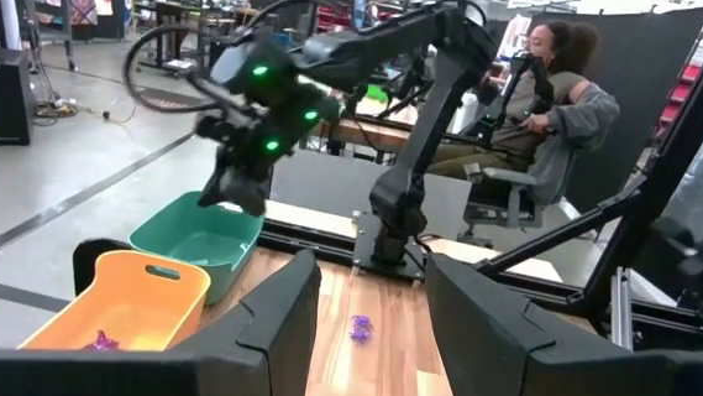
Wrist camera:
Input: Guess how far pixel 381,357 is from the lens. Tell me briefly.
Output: 20.5 inches.
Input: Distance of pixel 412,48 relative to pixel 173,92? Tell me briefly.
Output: Around 180.9 inches.
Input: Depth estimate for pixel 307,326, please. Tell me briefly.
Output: The camera is 3.3 inches from pixel 307,326.
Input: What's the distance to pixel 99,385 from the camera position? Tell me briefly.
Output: Depth: 1.3 inches.
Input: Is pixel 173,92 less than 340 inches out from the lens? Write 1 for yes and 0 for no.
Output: 1
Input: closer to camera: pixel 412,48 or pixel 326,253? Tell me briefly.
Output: Pixel 412,48 is nearer the lens.
